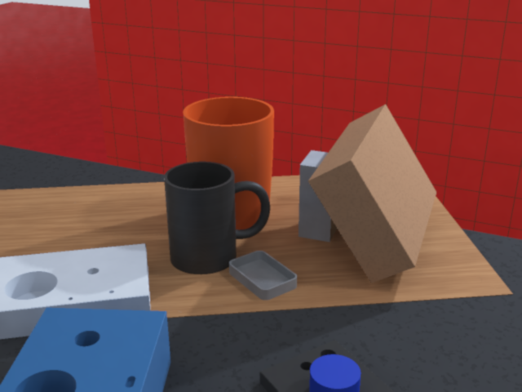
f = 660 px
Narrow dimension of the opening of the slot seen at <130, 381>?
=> 0.2 inches
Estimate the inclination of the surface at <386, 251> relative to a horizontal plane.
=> 90 deg
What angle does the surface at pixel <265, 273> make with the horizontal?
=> 0 deg
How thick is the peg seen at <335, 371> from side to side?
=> 1.4 inches
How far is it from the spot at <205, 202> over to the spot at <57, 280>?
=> 6.0 inches
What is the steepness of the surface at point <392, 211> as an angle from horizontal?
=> 56 deg
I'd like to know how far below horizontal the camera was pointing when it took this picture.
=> 26 deg
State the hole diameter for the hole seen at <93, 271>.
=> 0.4 inches
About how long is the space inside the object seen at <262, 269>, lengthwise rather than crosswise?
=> 2.4 inches
